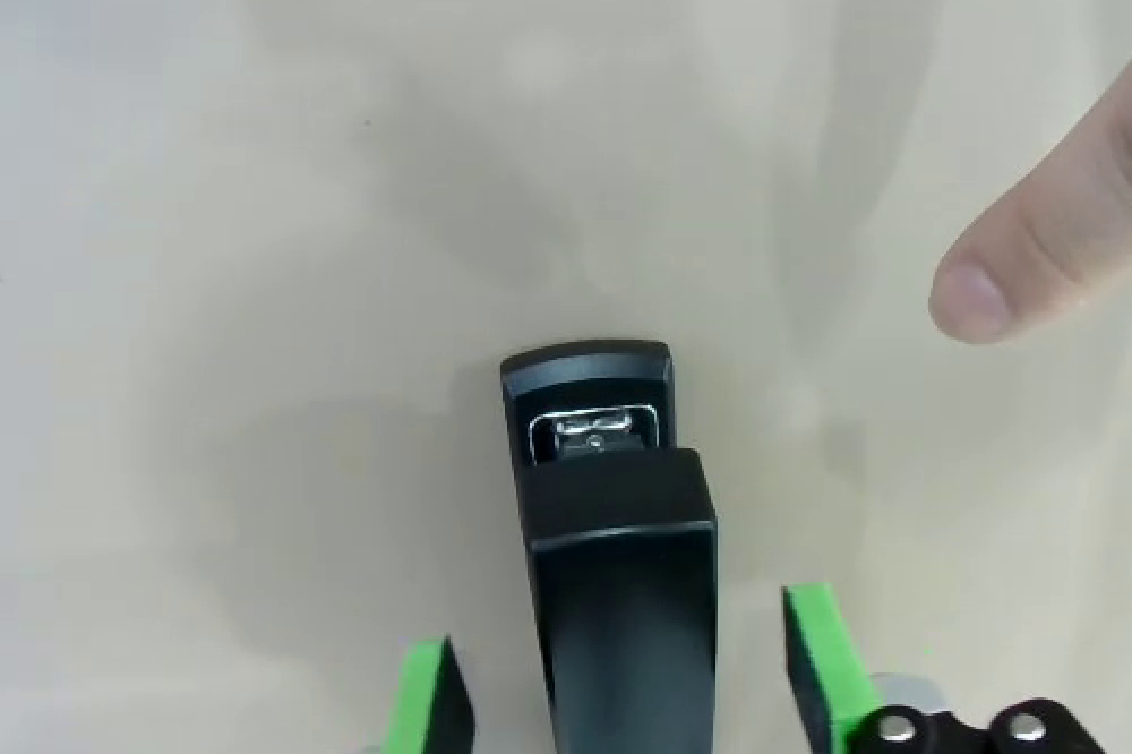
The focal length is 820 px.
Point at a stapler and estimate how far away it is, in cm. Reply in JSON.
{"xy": [610, 630], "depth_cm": 12.1}
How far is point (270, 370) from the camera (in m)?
0.13
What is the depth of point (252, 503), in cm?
14.1
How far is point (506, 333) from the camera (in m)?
0.14
